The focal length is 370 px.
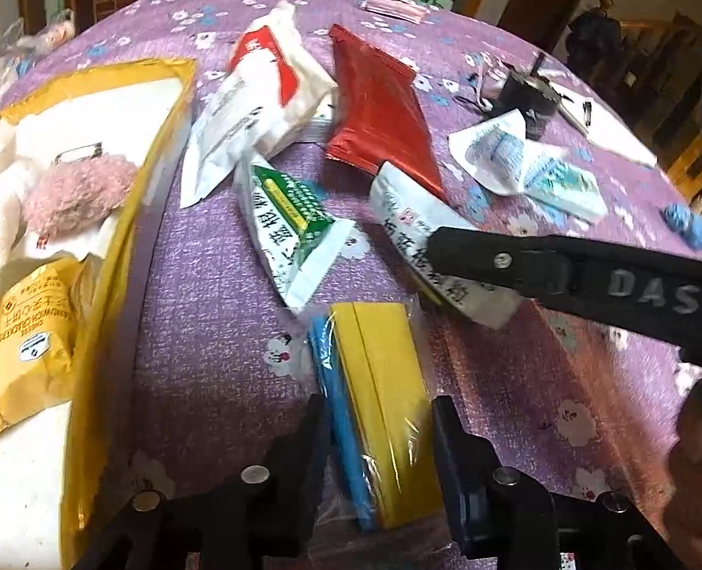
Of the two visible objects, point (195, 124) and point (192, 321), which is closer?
point (192, 321)

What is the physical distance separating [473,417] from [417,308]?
0.054 m

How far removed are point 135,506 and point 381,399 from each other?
8.0 centimetres

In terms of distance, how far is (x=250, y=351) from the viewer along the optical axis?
0.138 m

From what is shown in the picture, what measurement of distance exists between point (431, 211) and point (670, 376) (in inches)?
7.61

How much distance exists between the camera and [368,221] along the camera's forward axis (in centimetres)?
18.9

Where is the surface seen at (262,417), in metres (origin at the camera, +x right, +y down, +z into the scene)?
(-0.032, 0.046, 0.123)

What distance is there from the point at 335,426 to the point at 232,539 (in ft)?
0.192

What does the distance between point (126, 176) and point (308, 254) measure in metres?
0.088

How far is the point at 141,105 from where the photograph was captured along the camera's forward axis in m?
0.207

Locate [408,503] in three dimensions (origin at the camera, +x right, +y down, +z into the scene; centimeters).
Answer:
(1.7, 6.7, 9.8)

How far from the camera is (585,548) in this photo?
0.171 ft

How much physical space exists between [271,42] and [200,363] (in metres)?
0.179

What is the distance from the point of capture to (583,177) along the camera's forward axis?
0.806 ft

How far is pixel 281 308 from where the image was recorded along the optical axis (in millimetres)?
151

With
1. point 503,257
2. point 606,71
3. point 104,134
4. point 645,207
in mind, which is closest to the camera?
point 503,257

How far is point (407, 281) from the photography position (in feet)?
0.559

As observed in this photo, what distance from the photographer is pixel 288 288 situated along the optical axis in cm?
15.1

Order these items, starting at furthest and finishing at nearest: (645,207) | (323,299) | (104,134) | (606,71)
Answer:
(606,71), (645,207), (104,134), (323,299)

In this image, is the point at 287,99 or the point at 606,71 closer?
the point at 287,99

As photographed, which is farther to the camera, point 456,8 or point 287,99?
point 456,8

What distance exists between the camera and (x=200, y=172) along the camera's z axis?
18.0 cm

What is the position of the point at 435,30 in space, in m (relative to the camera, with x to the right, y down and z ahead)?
(0.123, -0.409, 0.475)
